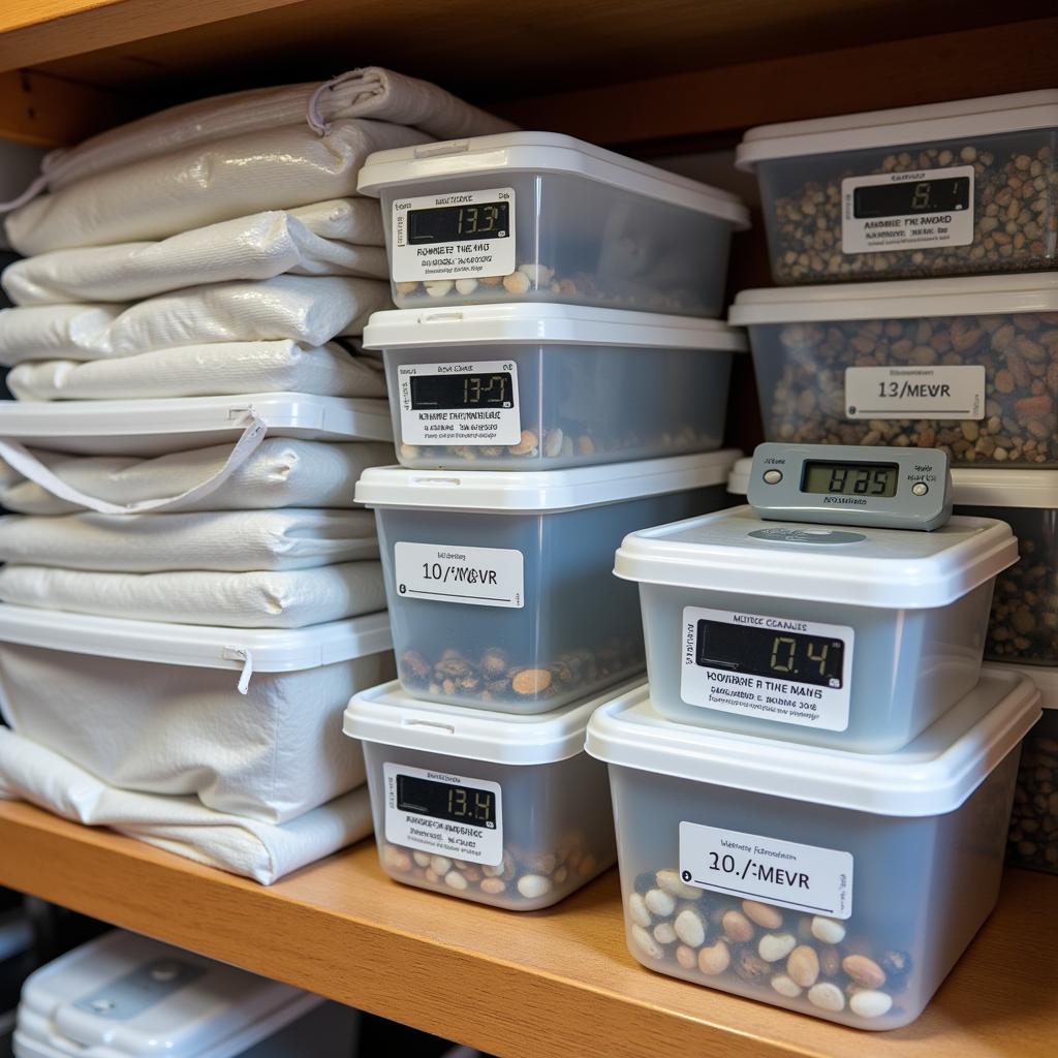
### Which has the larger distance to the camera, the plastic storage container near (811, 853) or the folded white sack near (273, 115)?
The folded white sack, I'd say.

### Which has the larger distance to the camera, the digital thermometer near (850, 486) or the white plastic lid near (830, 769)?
The digital thermometer, I'd say.

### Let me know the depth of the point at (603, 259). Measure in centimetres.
It's roughly 99.7 centimetres from the lens.

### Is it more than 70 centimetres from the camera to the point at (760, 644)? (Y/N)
Y

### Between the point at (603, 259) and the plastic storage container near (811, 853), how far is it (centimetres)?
roughly 36.0 centimetres

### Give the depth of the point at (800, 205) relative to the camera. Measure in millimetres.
Roughly 1020 millimetres from the viewpoint.

